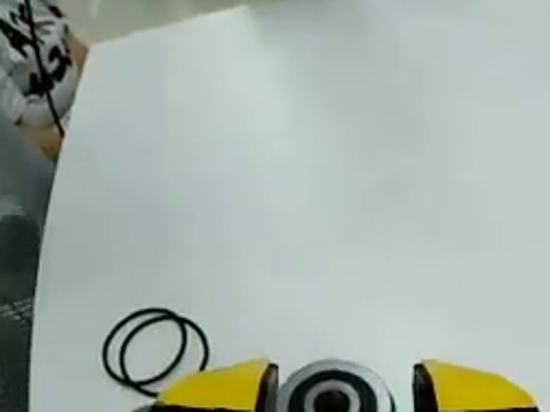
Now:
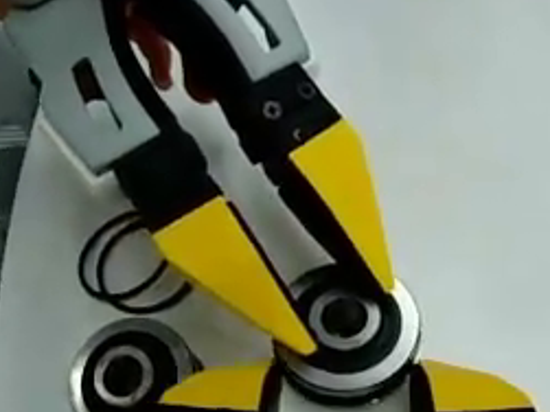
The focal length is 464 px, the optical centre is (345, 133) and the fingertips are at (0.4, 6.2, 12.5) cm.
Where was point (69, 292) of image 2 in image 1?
[96, 374]
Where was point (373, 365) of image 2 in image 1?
out of view
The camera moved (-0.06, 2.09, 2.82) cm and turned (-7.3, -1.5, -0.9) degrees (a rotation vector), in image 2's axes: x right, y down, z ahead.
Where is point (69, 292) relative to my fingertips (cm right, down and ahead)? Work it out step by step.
Match in image 1: (96, 374)
Lens distortion: too large to triangulate
Depth: about 14.8 cm
Right of the camera: about -10.6 cm
Down from the camera: about 6.1 cm
From the fingertips = (right, down, depth) - fingertips = (-10.6, 6.1, 14.8) - (0.4, 6.2, 12.5) = (-11.0, -0.1, 2.3) cm
Between the fingers? no
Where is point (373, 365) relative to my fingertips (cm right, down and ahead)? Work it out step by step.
Match in image 1: out of view, so can't triangulate
Depth: about 11.1 cm
Right of the camera: about 0.7 cm
Down from the camera: about 6.1 cm
From the fingertips = (right, down, depth) - fingertips = (0.7, 6.1, 11.1) - (0.4, 6.2, 12.5) = (0.3, -0.1, -1.4) cm
Between the fingers? yes
